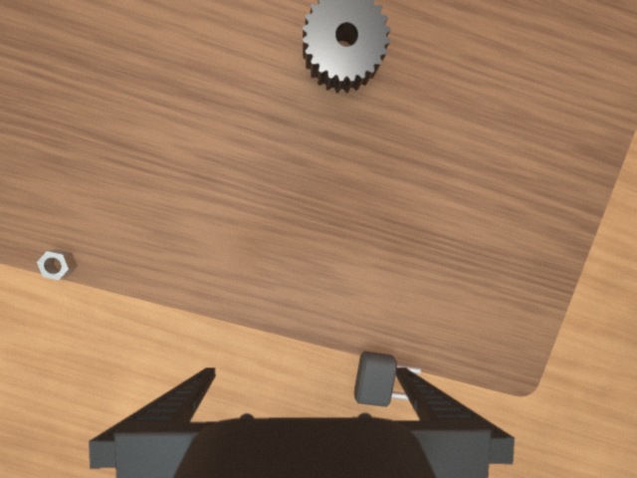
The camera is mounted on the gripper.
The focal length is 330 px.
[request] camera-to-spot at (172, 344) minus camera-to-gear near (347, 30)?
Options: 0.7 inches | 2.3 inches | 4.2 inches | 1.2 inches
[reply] 1.2 inches
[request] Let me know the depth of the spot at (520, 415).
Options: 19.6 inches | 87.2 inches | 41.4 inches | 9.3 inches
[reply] 9.3 inches
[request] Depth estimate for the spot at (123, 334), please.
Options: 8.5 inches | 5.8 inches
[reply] 8.5 inches
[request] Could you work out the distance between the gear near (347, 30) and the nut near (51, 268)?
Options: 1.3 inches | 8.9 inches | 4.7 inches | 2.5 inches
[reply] 8.9 inches
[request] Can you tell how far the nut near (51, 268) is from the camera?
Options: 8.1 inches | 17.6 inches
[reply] 8.1 inches
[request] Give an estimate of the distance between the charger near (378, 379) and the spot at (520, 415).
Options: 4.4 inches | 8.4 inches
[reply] 4.4 inches
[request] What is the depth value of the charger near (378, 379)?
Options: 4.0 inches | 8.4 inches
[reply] 8.4 inches
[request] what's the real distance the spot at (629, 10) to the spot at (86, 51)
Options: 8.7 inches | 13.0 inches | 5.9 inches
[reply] 13.0 inches
